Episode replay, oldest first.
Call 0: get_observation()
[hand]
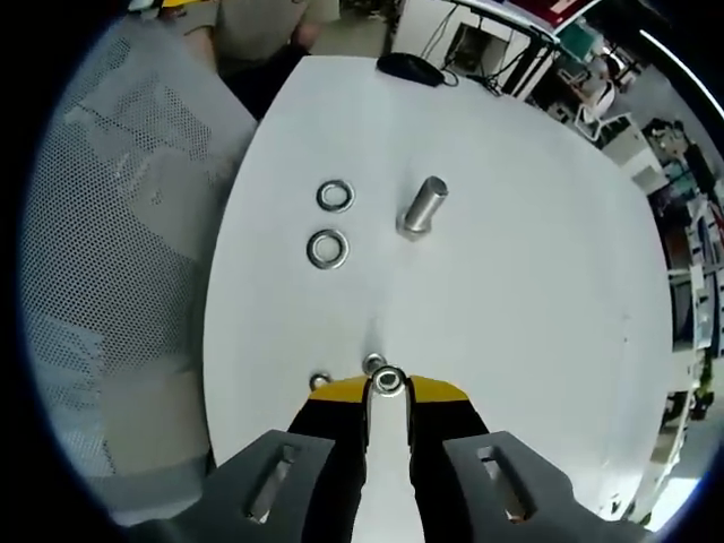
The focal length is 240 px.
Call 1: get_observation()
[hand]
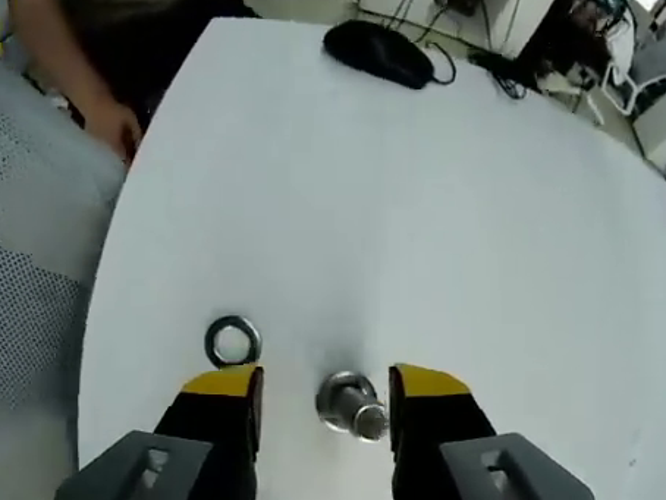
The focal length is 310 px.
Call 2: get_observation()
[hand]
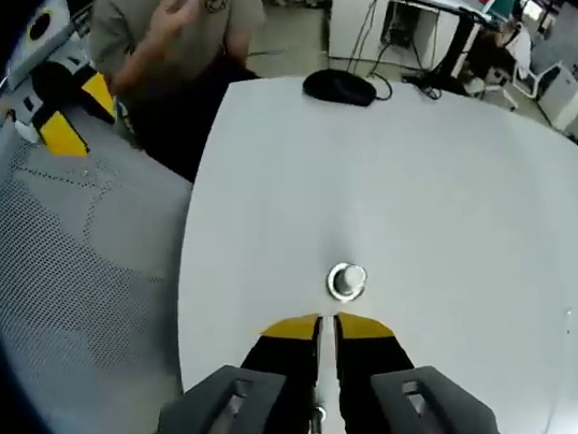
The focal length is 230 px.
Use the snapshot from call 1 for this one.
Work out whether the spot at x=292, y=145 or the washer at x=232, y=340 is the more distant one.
The spot at x=292, y=145.
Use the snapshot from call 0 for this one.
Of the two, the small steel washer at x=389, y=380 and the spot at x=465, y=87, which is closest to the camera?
The small steel washer at x=389, y=380.
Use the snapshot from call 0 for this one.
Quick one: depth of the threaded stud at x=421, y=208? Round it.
18 centimeters.
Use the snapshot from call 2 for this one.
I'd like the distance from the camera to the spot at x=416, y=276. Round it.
22 centimeters.
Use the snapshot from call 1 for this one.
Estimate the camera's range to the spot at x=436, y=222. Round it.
23 centimeters.
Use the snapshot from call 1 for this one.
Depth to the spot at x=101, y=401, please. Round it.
15 centimeters.
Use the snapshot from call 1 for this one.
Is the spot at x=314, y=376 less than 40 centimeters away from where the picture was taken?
Yes.
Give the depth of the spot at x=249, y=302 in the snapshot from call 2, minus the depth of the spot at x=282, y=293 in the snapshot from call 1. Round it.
3 centimeters.
